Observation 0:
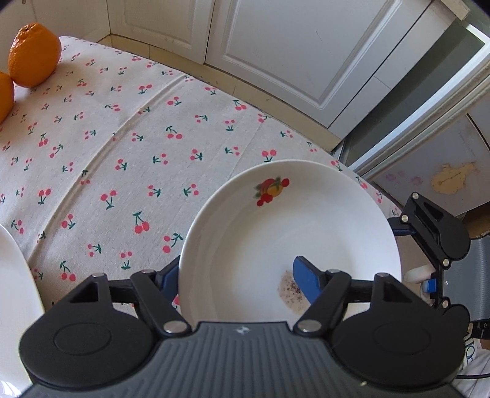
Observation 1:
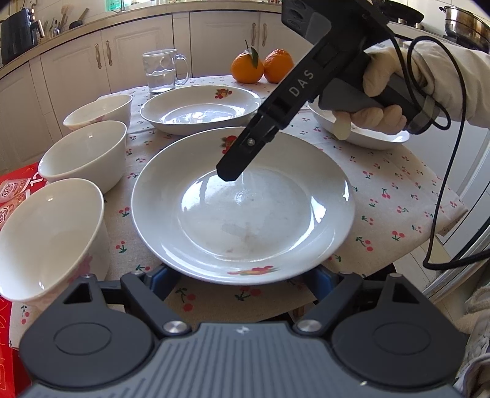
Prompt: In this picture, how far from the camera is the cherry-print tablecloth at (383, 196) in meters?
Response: Approx. 0.220 metres

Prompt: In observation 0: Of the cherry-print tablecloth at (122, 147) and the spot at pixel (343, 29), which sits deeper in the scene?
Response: The spot at pixel (343, 29)

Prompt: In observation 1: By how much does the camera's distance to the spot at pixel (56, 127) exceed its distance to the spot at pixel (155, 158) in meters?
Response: Approx. 0.743 metres

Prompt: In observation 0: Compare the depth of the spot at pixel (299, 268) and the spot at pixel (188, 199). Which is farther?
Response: The spot at pixel (188, 199)

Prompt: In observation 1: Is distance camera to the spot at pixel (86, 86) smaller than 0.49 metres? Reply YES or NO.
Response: NO

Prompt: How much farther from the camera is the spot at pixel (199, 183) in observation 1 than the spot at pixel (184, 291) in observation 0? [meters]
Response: 0.084 metres

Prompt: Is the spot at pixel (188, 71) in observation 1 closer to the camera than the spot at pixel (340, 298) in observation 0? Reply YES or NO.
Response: NO

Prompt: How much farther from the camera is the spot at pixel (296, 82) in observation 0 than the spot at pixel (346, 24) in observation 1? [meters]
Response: 0.616 metres

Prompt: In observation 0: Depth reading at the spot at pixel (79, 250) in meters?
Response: Approx. 0.142 metres

